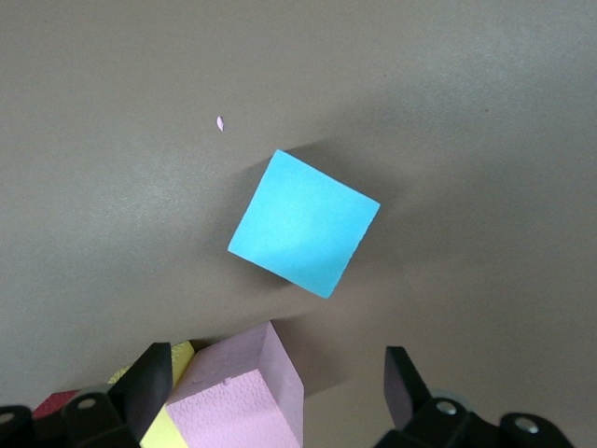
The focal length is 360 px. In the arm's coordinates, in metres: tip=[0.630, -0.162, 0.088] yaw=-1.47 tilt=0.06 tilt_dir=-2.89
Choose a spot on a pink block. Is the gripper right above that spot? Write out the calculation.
Pink block: pixel (244, 393)
Where the gripper would land: (285, 295)
Offset right in the image: about -0.023 m
Offset up in the image: about -0.036 m
Image right, in the arm's axes = (cos(yaw), sin(yaw)) = (cos(-1.47), sin(-1.47)) = (0.101, -0.995)
Image up, in the arm's axes = (-sin(yaw), cos(yaw)) = (0.995, 0.101)
Move = offset right * image right + offset up * image up = -0.023 * (0.101, -0.995) + (-0.036) * (0.995, 0.101) = (-0.038, 0.019) m
Goal = tip + move = (0.630, -0.162) + (-0.038, 0.019) = (0.592, -0.143) m
Length of the move = sqrt((-0.038)^2 + 0.019^2) = 0.042 m
Lined up (within 0.02 m)? 0.042 >= 0.02, so no
